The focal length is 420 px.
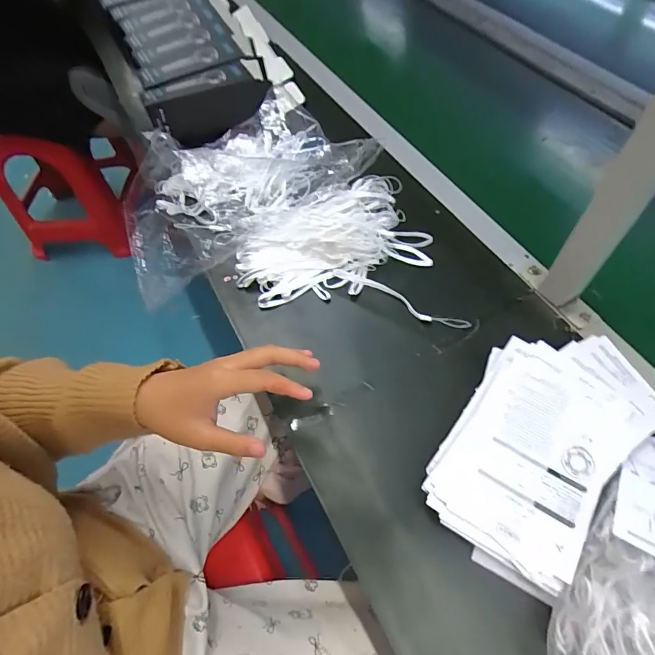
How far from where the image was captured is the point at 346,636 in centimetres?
43.3

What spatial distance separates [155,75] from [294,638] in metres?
0.780

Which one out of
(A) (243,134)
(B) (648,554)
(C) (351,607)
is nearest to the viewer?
(B) (648,554)

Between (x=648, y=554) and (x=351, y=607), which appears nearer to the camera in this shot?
(x=648, y=554)

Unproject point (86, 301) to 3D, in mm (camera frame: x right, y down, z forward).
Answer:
(-928, -100, 1604)

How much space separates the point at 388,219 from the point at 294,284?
139mm

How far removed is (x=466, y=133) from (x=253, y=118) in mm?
646

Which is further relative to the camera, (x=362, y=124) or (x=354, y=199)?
(x=362, y=124)

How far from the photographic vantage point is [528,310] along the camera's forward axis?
1.440 ft

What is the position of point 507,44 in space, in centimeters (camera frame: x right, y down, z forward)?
(32.5, -51.1, 75.0)

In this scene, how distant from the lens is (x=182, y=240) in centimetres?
52.8

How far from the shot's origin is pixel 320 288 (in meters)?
0.471

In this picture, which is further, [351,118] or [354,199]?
[351,118]

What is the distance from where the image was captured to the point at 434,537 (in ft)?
1.152

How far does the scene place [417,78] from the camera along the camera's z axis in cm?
91.7

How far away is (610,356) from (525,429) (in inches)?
5.05

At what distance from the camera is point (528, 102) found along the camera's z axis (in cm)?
83.0

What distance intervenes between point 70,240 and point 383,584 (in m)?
1.614

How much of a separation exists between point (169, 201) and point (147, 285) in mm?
130

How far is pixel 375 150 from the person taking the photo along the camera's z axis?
504 mm

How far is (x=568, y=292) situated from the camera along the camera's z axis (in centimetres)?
42.7

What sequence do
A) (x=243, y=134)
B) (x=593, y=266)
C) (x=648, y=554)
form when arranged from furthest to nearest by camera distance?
(x=243, y=134) → (x=593, y=266) → (x=648, y=554)

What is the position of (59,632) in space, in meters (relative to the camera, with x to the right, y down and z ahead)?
(-0.164, 0.187, 0.255)
